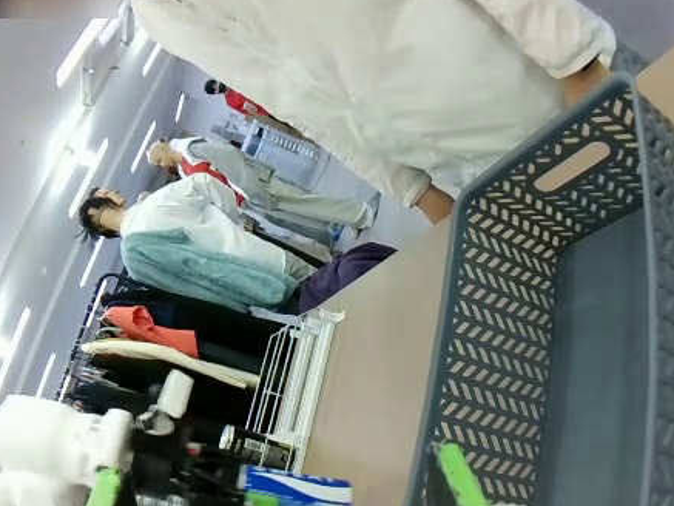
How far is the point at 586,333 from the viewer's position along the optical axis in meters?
0.49

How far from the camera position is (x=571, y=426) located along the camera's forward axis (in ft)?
1.49

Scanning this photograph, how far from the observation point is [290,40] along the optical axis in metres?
0.67

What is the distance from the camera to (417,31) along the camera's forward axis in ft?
2.05

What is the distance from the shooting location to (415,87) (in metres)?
0.68

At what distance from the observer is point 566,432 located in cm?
45.7

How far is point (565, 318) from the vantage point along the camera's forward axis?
0.52 meters

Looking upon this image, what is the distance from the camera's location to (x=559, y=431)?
466 millimetres
